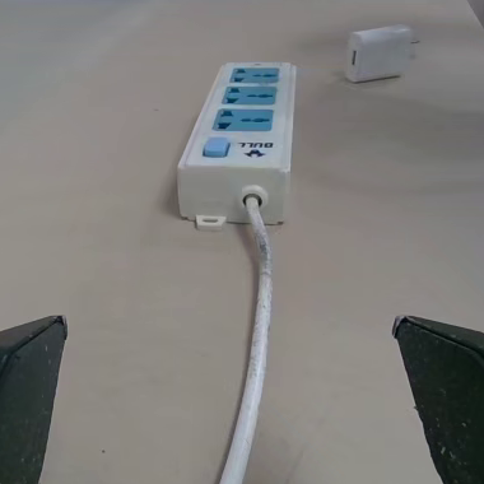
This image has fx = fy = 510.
<question>How wide is the white charger at x=380, y=52, for grasping purposes? Report lengths in inches. Answer in JSON.</question>
<answer>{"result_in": 1.9}</answer>
<question>Which is farther away in this picture, the white charger at x=380, y=52 or the rounded blue switch? Answer in JSON.</question>
<answer>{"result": "white charger"}</answer>
<question>how far between the white charger at x=380, y=52 and the rounded blue switch at x=215, y=148
Report lengths in inches. Answer in JSON.</question>
<answer>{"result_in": 9.3}</answer>
